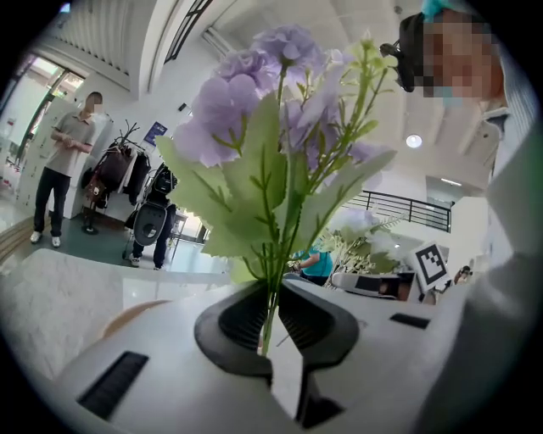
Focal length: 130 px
- Say how far the surface at x=310, y=225 is from the surface at x=260, y=114.
- Close to 0.082 m.
- Which is further into the scene, the surface at x=310, y=225 or the surface at x=260, y=114?
- That would be the surface at x=310, y=225.
- What's the spatial distance between the surface at x=318, y=108 and the surface at x=153, y=203?
- About 1.741 m.
- How far is the surface at x=153, y=203 from where the picture was taken?
- Maybe 1.140 m.
- How far do you reckon the surface at x=316, y=191 is from the surface at x=155, y=209?
- ~1.737 m
- Give me the depth of the surface at x=306, y=190.
- The depth is 0.083 m.
